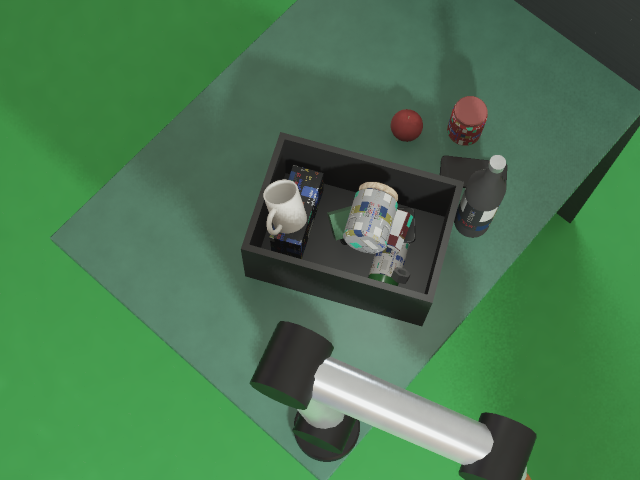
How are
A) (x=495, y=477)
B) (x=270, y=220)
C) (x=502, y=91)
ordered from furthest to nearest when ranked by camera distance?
(x=502, y=91) → (x=270, y=220) → (x=495, y=477)

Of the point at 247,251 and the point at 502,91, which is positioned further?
the point at 502,91

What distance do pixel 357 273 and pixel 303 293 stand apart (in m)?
0.120

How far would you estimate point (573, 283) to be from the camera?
2.886 metres

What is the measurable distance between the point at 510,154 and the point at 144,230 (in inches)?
31.80

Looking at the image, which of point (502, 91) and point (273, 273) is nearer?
point (273, 273)

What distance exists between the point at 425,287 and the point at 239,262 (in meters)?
0.391

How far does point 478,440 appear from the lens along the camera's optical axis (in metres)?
1.611

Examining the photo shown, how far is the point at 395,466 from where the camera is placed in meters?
2.698

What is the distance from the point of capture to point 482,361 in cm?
280.2

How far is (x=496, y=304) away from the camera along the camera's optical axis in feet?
9.382

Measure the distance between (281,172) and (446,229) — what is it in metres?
0.378

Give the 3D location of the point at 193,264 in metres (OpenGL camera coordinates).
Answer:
(-0.264, -0.051, -2.088)

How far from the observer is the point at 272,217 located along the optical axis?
6.322ft

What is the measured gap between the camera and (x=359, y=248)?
1.955 m

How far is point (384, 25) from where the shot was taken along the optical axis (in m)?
2.295

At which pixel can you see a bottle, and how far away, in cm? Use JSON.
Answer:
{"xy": [481, 199], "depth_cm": 193.9}

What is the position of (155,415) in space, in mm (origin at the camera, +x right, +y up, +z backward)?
(-449, -479, -2732)
